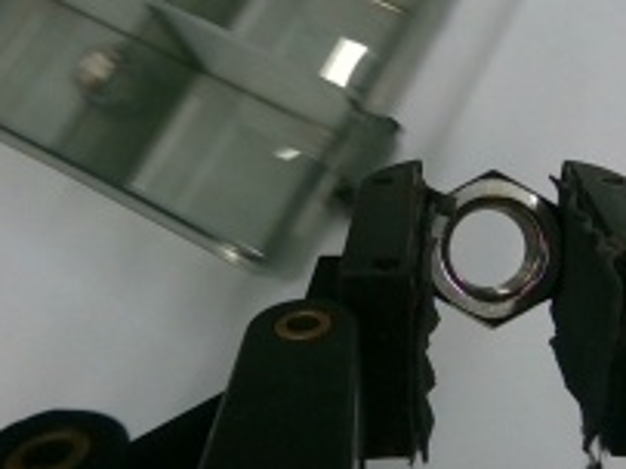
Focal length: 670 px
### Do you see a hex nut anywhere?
yes

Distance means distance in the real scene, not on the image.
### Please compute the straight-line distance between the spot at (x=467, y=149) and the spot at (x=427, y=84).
25 millimeters

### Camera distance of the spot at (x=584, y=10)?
205 millimeters

